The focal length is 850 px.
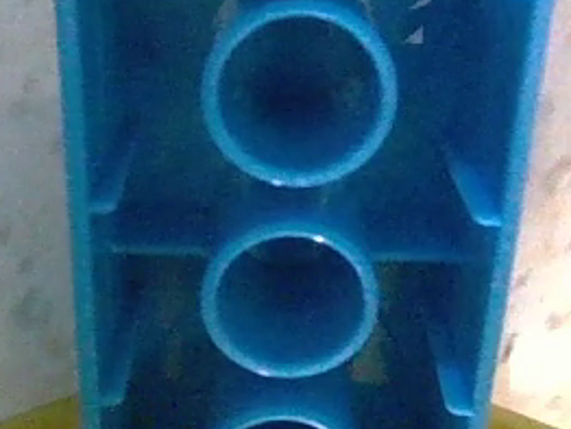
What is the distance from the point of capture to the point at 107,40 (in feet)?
0.212

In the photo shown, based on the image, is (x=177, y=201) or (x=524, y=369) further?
(x=524, y=369)

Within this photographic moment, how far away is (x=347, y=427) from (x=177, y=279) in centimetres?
2.3

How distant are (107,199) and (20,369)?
0.041 m

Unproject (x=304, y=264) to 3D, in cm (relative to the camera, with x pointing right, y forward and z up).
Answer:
(0.2, 7.5, -0.4)

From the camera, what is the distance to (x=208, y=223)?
0.070m

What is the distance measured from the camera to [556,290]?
3.69 inches

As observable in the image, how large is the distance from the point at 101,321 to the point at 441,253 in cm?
2.7

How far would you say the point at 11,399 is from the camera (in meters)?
0.094

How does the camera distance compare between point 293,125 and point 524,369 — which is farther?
point 524,369

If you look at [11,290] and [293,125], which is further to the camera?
[11,290]

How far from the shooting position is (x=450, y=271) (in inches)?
2.80

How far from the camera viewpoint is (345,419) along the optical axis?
7.0cm

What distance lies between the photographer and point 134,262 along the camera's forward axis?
7.4 centimetres

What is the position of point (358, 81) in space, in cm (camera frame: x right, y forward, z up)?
(0.6, 7.3, 1.2)

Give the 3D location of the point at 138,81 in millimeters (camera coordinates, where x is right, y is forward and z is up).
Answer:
(-13, 74, 12)

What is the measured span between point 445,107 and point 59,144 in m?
0.038

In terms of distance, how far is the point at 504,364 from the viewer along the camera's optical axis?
0.318 ft

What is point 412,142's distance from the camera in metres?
0.076

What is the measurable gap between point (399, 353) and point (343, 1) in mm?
40

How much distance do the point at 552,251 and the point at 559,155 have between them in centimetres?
1.1
